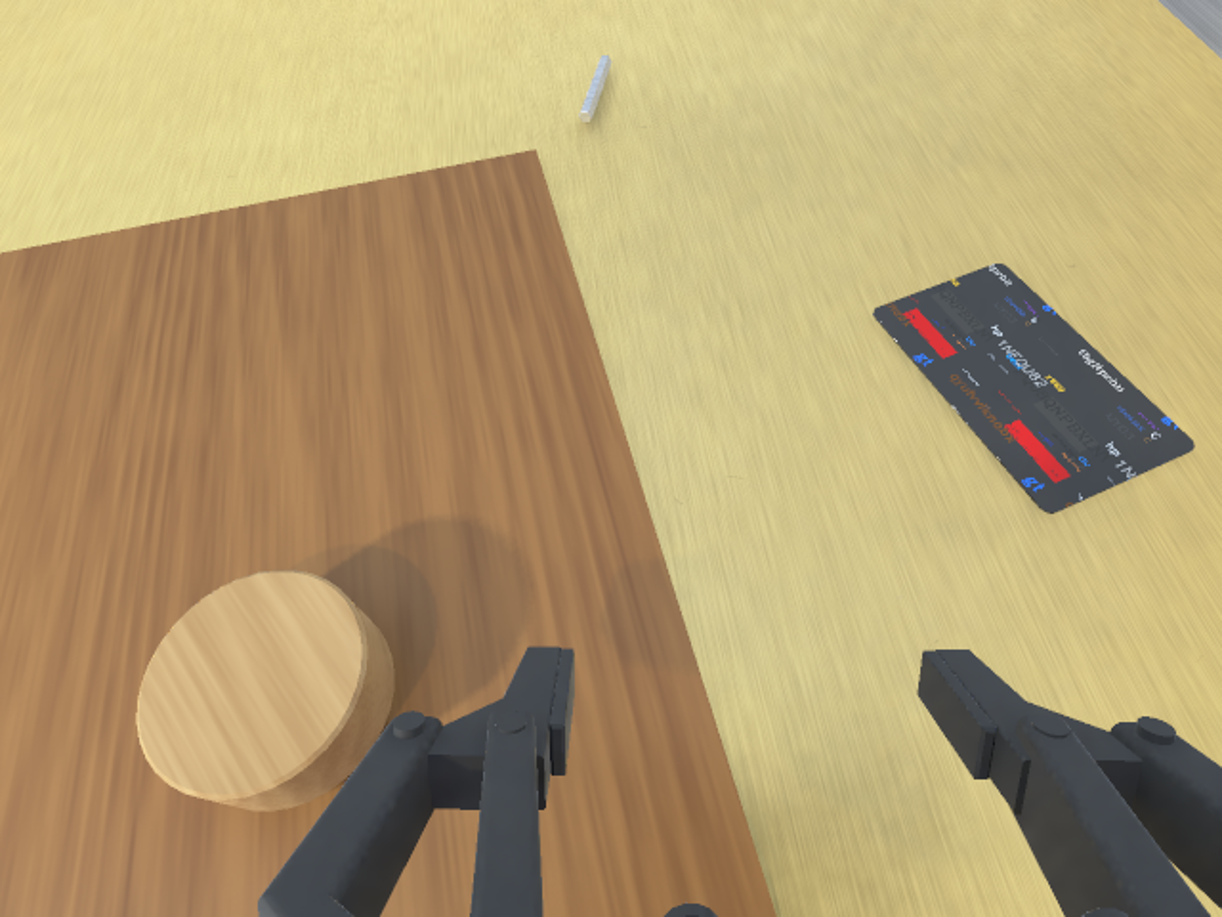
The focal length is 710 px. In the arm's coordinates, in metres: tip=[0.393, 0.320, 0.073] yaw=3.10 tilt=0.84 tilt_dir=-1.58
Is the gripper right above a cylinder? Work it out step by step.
Cylinder: pixel (266, 692)
Where the gripper would land if it went straight down: (723, 727)
Offset right in the picture ≈ -0.103 m
Offset up in the picture ≈ 0.003 m
Picture right, in the arm's axes = (cos(yaw), sin(yaw)) = (cos(3.10), sin(3.10)) = (-0.999, 0.042)
Picture up, in the arm's axes = (-sin(yaw), cos(yaw)) = (-0.042, -0.999)
Move = offset right * picture right + offset up * picture up = -0.103 * (-0.999, 0.042) + 0.003 * (-0.042, -0.999) = (0.103, -0.007) m
Goal = tip + move = (0.393, 0.320) + (0.103, -0.007) = (0.496, 0.313) m
Length of the move = sqrt(0.103^2 + (-0.007)^2) = 0.103 m
Lined up (within 0.02 m)? 0.103 >= 0.02, so no
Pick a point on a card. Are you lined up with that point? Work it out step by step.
Card: pixel (1032, 386)
Where the gripper would land if it went straight down: (723, 727)
Offset right in the picture ≈ 0.102 m
Offset up in the picture ≈ 0.100 m
Picture right, in the arm's axes = (cos(yaw), sin(yaw)) = (cos(3.10), sin(3.10)) = (-0.999, 0.042)
Picture up, in the arm's axes = (-sin(yaw), cos(yaw)) = (-0.042, -0.999)
Move = offset right * picture right + offset up * picture up = 0.102 * (-0.999, 0.042) + 0.100 * (-0.042, -0.999) = (-0.106, -0.096) m
Goal = tip + move = (0.393, 0.320) + (-0.106, -0.096) = (0.287, 0.224) m
Length of the move = sqrt((-0.106)^2 + (-0.096)^2) = 0.143 m
Lined up (within 0.02 m)? 0.143 >= 0.02, so no
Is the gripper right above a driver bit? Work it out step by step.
Driver bit: pixel (594, 88)
Where the gripper would land if it went straight down: (723, 727)
Offset right in the picture ≈ -0.037 m
Offset up in the picture ≈ 0.266 m
Picture right, in the arm's axes = (cos(yaw), sin(yaw)) = (cos(3.10), sin(3.10)) = (-0.999, 0.042)
Picture up, in the arm's axes = (-sin(yaw), cos(yaw)) = (-0.042, -0.999)
Move = offset right * picture right + offset up * picture up = -0.037 * (-0.999, 0.042) + 0.266 * (-0.042, -0.999) = (0.026, -0.267) m
Goal = tip + move = (0.393, 0.320) + (0.026, -0.267) = (0.419, 0.053) m
Length of the move = sqrt(0.026^2 + (-0.267)^2) = 0.268 m
Lined up (within 0.02 m)? 0.268 >= 0.02, so no
